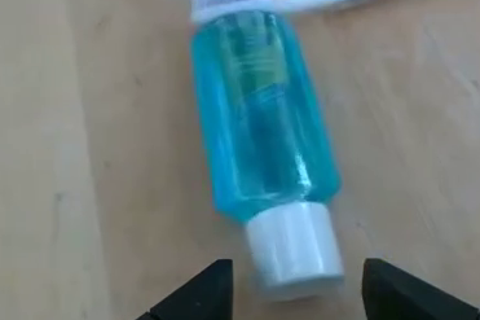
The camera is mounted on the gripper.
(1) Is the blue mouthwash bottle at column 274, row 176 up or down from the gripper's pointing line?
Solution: up
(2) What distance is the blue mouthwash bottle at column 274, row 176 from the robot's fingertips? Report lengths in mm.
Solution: 26
